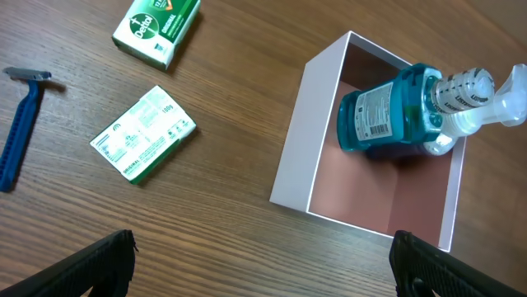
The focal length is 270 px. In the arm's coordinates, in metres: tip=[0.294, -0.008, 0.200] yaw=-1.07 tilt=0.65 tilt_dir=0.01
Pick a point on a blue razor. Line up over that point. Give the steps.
Blue razor: pixel (20, 124)
Where the gripper would land: (198, 198)
Offset right in the picture ~ -0.163 m
Offset up in the picture ~ 0.070 m
Picture right, in the arm's axes = (cos(yaw), sin(yaw)) = (cos(-1.07), sin(-1.07)) = (0.480, -0.877)
Picture up, in the arm's axes = (-sin(yaw), cos(yaw)) = (0.877, 0.480)
Move = offset right * picture right + offset up * picture up = -0.163 * (0.480, -0.877) + 0.070 * (0.877, 0.480) = (-0.017, 0.177) m
Target = tip + move = (0.294, -0.008) + (-0.017, 0.177) = (0.277, 0.169) m
Distance to move = sqrt((-0.017)**2 + 0.177**2) = 0.178 m
Lined up to begin with (within 0.02 m)? 0.178 >= 0.02, so no
